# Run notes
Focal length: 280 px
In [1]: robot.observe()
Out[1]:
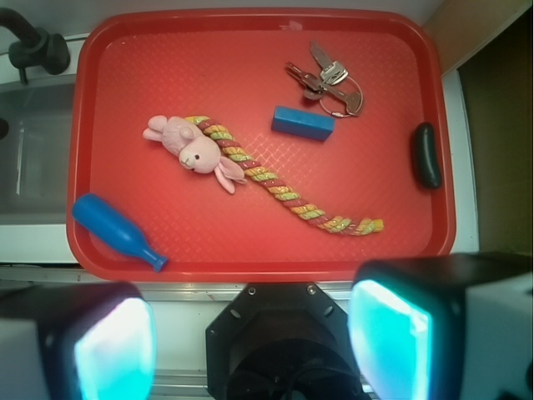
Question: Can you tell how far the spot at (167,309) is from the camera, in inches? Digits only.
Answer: 11.2

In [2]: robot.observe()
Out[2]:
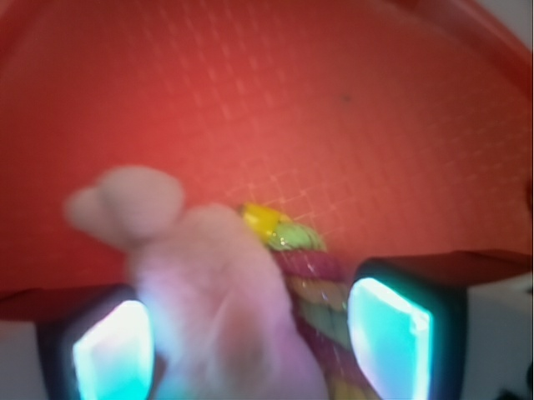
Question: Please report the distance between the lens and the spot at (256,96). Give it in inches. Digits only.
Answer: 3.9

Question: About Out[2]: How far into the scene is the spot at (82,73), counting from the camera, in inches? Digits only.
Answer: 3.7

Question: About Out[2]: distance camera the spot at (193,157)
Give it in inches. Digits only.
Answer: 3.7

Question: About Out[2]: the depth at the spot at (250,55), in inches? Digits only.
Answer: 4.0

